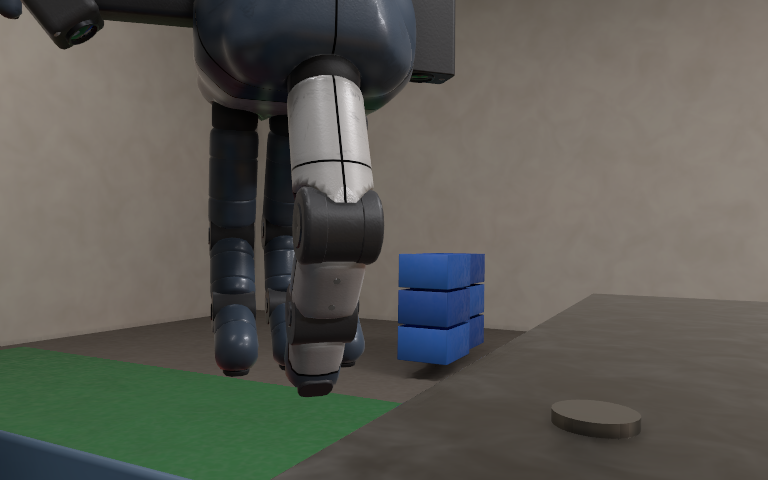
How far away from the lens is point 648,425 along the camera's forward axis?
341mm

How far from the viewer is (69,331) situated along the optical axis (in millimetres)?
5692

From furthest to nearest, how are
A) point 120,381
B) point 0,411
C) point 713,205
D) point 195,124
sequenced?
point 195,124 → point 713,205 → point 120,381 → point 0,411

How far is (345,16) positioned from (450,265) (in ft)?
12.722

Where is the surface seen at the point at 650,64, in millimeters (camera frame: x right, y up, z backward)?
(2765, 1821, -5973)

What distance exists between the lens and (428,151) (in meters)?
7.065

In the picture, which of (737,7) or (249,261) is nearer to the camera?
(249,261)

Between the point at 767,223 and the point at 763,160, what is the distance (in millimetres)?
606

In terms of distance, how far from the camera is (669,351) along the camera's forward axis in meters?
0.588

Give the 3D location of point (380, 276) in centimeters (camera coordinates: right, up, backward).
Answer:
(-4.5, -46.5, -733.4)

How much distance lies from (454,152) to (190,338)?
11.923 ft

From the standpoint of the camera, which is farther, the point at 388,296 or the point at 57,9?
the point at 388,296

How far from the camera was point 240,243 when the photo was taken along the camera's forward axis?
0.235 m

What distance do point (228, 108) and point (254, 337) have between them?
8.8cm

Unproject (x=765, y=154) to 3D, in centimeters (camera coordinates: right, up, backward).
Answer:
(365.4, 81.9, -551.5)

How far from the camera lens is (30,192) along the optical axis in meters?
5.331

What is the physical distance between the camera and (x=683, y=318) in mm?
871

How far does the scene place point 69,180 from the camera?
5676mm

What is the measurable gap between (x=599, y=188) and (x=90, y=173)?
5.320 m

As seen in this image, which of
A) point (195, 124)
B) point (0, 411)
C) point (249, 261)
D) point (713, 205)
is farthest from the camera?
point (195, 124)

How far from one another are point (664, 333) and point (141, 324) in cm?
657.5

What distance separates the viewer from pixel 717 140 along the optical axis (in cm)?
569.4

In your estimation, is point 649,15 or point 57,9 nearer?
point 57,9
